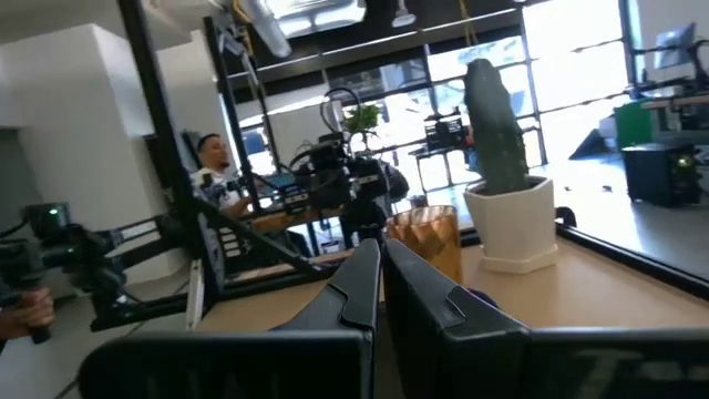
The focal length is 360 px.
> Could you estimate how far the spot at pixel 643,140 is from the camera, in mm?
3944 mm.
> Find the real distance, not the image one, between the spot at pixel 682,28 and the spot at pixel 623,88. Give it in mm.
863 mm.
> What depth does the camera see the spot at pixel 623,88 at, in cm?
450 cm.
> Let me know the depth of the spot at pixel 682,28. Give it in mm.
3727 mm.
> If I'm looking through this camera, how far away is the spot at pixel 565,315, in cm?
46 cm.
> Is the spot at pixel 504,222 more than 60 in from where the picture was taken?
Nope.
